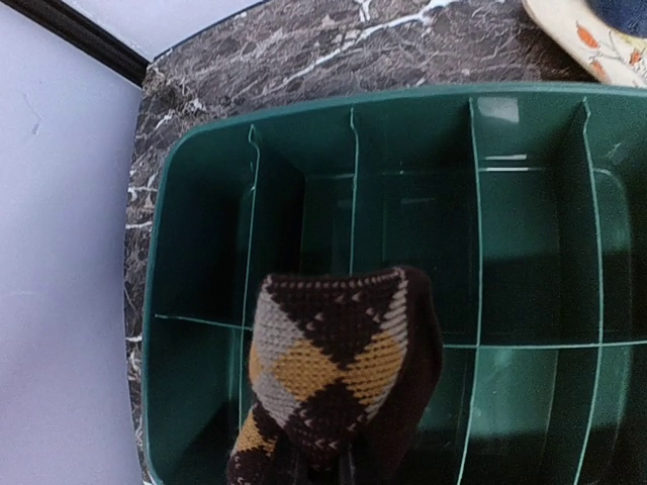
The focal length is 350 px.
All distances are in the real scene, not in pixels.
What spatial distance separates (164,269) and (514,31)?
31.7cm

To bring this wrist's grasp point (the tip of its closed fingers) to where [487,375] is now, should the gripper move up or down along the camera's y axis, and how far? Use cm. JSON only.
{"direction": "down", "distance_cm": 2.9}

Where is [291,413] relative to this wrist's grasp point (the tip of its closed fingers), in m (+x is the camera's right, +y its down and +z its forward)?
(-0.007, -0.015, -0.022)

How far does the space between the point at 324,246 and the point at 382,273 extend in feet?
0.570

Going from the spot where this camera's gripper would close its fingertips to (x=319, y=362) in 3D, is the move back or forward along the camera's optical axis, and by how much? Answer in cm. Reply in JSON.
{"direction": "back", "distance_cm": 2.5}

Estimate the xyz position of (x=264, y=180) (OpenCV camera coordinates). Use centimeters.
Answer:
(-3.0, -3.8, 20.3)

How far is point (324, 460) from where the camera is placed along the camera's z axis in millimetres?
66

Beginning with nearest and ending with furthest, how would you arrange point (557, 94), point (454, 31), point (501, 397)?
point (557, 94), point (501, 397), point (454, 31)

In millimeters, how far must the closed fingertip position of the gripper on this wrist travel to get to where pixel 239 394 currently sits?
173

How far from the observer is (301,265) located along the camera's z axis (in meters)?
0.248

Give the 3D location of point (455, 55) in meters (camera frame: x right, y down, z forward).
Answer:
(0.111, -0.149, 0.231)

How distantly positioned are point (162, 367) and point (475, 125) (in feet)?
0.762

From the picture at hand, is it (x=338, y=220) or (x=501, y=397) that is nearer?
(x=501, y=397)

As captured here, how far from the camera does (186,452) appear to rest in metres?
0.198

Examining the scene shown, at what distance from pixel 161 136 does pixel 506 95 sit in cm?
33.9

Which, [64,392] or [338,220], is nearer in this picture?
[338,220]

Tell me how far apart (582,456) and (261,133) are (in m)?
0.246

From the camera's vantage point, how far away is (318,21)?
29.0 cm

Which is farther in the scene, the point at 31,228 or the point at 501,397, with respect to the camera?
the point at 31,228

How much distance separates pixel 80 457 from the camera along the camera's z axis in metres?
0.264

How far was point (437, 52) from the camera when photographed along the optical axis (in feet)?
0.781

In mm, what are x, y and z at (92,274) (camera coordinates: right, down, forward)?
(-256, 35, 343)

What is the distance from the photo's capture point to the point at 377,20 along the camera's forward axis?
0.869 ft

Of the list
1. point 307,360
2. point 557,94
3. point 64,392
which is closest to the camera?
point 307,360

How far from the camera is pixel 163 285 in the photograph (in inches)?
7.89

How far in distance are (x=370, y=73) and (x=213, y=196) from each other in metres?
0.159

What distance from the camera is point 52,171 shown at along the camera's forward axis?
30.5 centimetres
